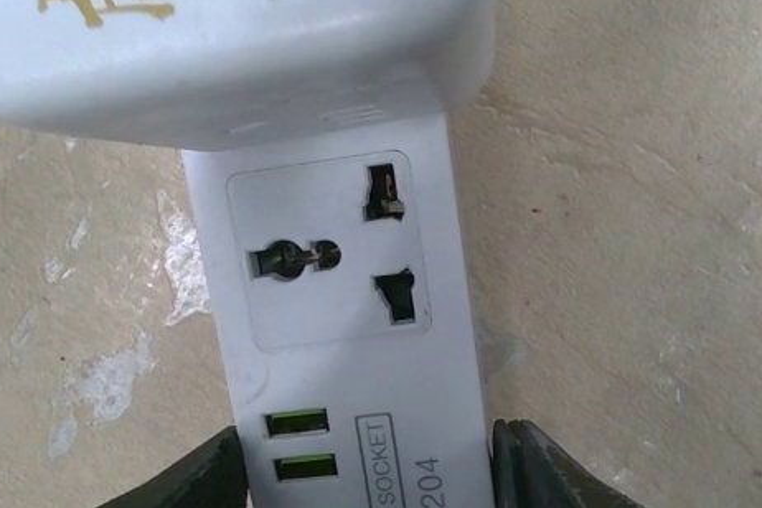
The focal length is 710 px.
Operator: Facing the same way as the lens, would the plug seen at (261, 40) be off to your right or left?
Robot: left
Operator: Would `dist(the white power strip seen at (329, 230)) > dist(the plug)` evaluate to true, with dist measured from the camera?
Robot: yes
Operator: Turn this picture through a half turn: is the plug then on the right or left of it?
Robot: right
Operator: If someone wrongly assumed the plug and the white power strip were equally far from the camera, would they underestimate or overestimate how big the plug is compared with the white power strip?
Robot: overestimate
